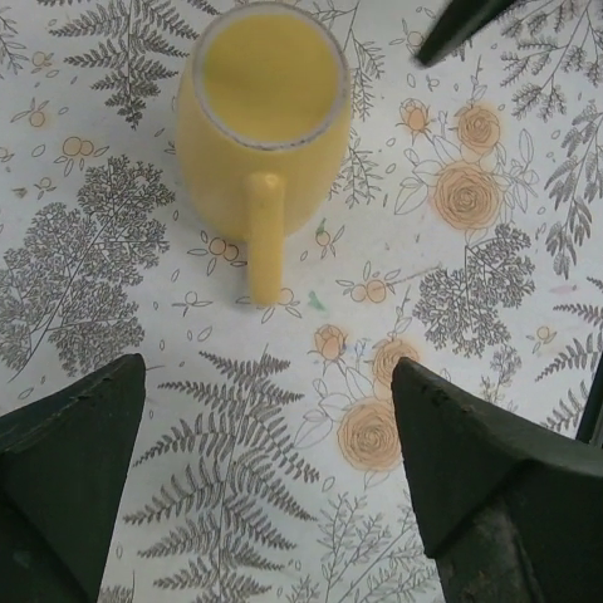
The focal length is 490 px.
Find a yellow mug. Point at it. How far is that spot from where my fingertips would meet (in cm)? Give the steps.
Where the fingertips would meet: at (265, 369), depth ≈ 14.9 cm
Yellow mug: at (263, 94), depth ≈ 17.1 cm
Ahead = object depth - fingertip depth = 17.1 - 14.9 = 2.2 cm
Right of the fingertips ≈ -0.1 cm
Down from the fingertips ≈ -9.3 cm
Total distance = √(ahead² + right² + down²) = √(2.2² + (-0.1)² + (-9.3)²) = 9.6 cm
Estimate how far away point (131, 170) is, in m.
0.267
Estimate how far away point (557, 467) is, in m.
0.067
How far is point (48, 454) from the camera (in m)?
0.086
